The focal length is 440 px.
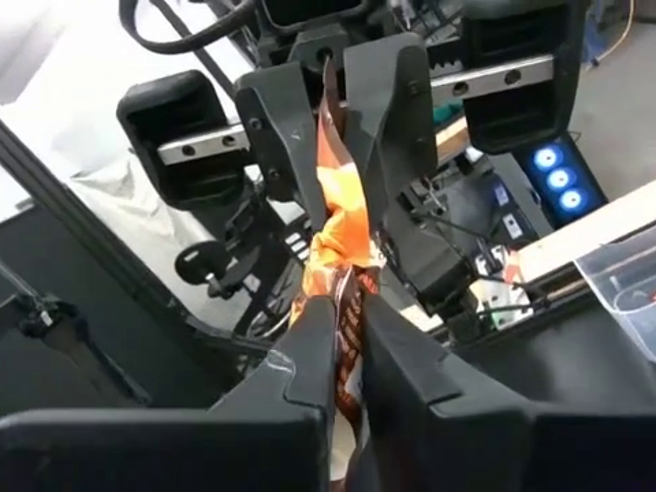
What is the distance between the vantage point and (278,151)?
0.596 feet

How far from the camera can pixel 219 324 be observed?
331.3 cm

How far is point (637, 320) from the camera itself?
412 millimetres

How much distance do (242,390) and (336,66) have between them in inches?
6.02

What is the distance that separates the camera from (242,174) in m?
0.219

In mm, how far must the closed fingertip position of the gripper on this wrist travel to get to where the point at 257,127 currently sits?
100

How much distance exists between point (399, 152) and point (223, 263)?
2738mm

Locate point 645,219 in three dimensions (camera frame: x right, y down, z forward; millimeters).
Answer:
(419, -35, 600)

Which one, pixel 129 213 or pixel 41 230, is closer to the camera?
pixel 41 230

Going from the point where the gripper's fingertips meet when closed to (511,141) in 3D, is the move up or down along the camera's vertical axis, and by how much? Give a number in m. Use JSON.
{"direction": "up", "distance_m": 0.063}

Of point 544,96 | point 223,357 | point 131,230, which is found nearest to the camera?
point 544,96

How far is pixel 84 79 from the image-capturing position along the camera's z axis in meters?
3.937

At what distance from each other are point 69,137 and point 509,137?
180.55 inches

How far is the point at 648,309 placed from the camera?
1.315ft

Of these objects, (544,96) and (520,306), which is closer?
(544,96)

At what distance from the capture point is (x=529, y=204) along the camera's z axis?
159.2 cm

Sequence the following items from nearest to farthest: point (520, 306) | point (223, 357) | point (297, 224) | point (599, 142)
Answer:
point (520, 306), point (223, 357), point (297, 224), point (599, 142)

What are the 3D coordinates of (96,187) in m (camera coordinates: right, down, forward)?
(-1.760, -0.442, 3.297)

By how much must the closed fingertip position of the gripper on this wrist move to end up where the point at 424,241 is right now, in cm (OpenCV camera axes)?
(11.6, -2.4, 46.3)

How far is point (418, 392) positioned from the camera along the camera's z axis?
0.064 meters

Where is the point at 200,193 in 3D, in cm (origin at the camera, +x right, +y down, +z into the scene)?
(-6.3, -2.6, 21.7)

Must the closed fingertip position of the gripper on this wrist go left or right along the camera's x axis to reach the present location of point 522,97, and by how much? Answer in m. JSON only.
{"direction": "right", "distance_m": 0.078}

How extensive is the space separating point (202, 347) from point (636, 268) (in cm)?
58.6

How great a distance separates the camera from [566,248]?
0.662 metres

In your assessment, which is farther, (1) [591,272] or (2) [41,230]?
(2) [41,230]

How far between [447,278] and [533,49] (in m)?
0.415

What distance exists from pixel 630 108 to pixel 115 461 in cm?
327.3
